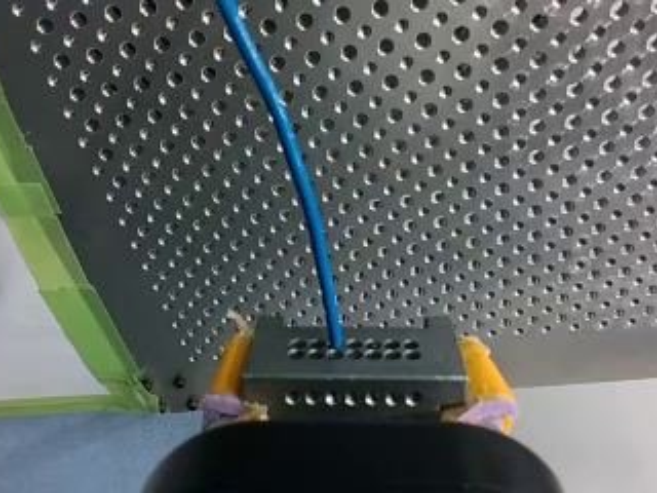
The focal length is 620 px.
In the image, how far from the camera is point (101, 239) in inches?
17.16

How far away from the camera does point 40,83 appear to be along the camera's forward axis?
0.365 metres

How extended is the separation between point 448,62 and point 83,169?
0.771 feet

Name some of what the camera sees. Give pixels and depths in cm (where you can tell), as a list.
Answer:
- connector [352, 389]
- blue cable [306, 194]
- desk [545, 155]: 37.0 cm

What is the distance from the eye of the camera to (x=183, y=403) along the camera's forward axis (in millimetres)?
545

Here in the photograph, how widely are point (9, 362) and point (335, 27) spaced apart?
40.4 cm

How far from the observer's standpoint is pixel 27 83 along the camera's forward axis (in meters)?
0.366

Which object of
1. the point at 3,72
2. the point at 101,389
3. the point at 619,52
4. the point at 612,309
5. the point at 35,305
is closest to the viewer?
the point at 619,52

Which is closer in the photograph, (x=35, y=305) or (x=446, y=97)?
(x=446, y=97)

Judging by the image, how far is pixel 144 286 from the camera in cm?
46.1

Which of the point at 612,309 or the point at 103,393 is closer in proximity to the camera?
the point at 612,309

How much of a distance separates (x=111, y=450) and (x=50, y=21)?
45.9 cm

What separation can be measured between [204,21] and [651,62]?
0.789 feet

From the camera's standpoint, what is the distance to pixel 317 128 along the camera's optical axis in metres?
0.370

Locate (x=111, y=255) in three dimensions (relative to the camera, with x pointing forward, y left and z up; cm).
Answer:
(44.4, 15.3, -0.7)

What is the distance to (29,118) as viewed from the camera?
380mm

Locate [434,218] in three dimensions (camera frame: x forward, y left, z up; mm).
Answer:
(405, -70, 18)

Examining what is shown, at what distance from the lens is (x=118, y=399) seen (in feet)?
1.825
